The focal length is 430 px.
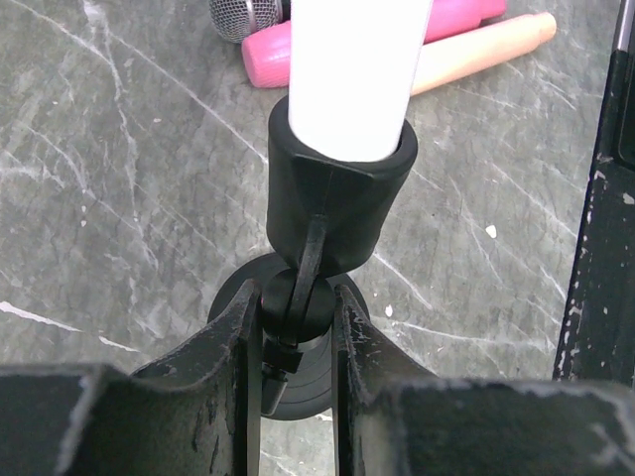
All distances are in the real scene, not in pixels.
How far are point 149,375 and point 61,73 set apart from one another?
33.7 cm

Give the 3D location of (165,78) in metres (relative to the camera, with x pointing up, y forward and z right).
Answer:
(0.125, 0.336, -0.119)

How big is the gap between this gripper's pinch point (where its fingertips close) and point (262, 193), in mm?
185

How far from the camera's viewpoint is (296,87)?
0.10m

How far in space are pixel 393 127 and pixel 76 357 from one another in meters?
0.27

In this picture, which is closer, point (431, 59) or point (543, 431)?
point (543, 431)

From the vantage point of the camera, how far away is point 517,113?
0.37m

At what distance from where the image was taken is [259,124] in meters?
0.34

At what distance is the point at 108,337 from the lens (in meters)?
0.29

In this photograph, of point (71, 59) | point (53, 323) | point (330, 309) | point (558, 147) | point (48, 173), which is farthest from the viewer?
point (558, 147)

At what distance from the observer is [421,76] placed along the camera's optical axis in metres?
0.33

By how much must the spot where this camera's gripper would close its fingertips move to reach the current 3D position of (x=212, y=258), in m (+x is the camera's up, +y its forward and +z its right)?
(0.004, 0.158, -0.070)

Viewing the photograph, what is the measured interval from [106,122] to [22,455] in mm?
337

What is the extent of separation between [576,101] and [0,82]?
0.47m

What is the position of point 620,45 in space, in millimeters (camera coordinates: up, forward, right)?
(181, 397, 285)

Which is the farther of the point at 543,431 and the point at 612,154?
the point at 612,154

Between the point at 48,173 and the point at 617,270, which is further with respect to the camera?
the point at 617,270

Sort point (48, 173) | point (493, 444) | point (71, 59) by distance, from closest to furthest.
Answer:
point (493, 444)
point (48, 173)
point (71, 59)

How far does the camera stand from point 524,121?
0.37 metres

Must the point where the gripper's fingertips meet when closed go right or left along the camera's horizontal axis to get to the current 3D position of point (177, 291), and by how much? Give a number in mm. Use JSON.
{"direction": "left", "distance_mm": 93}

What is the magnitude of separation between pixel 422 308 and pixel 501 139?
162 mm

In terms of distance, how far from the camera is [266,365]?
0.13 m

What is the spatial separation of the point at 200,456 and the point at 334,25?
0.266 ft

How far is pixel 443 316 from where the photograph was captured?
12.50 inches

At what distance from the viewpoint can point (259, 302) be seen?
0.13 metres

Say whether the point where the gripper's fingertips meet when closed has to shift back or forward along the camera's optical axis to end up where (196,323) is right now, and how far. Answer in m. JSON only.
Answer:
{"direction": "forward", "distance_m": 0.147}

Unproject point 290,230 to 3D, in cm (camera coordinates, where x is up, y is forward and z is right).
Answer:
(0.2, 12.2, -0.8)
